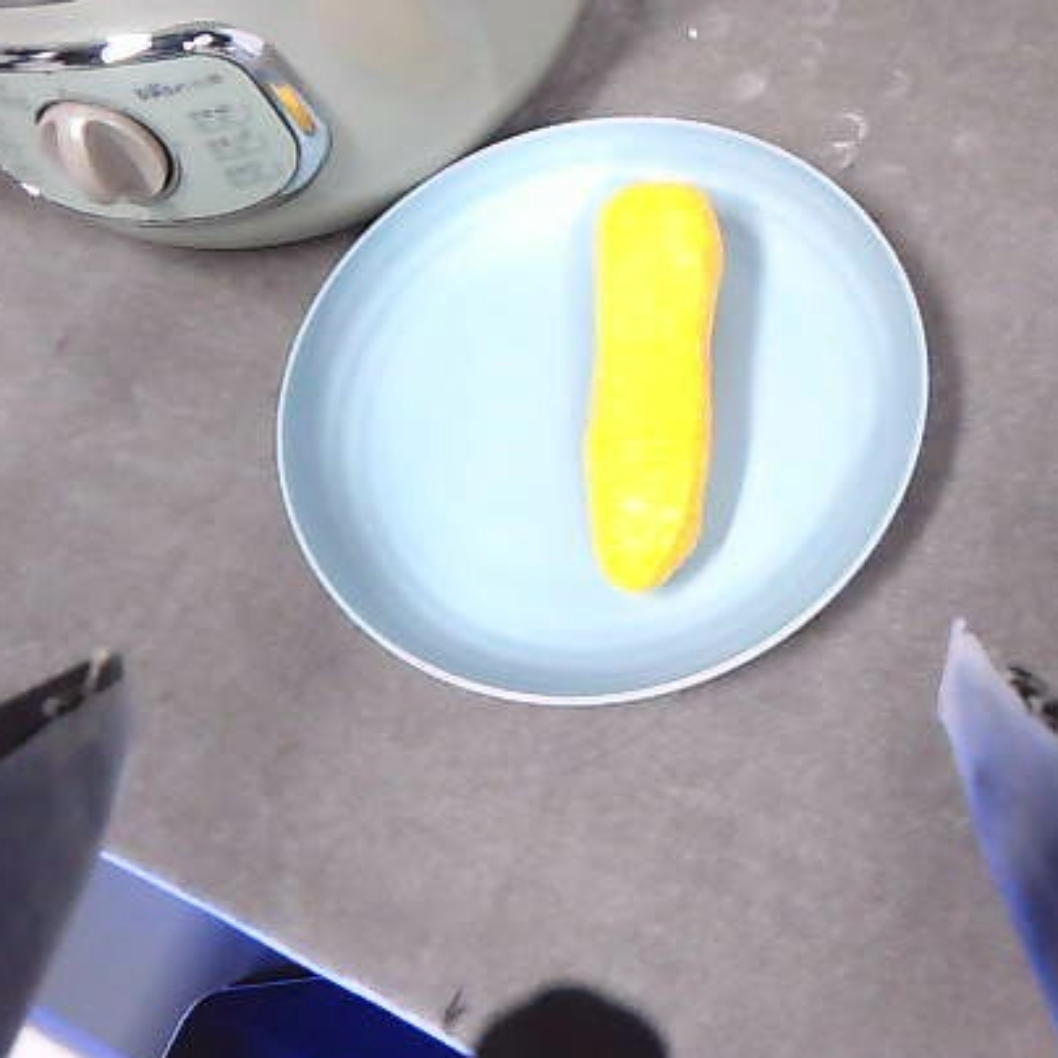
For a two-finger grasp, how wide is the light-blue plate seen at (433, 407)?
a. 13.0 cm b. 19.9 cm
b.
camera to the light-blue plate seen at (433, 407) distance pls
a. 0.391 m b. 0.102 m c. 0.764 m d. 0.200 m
a.
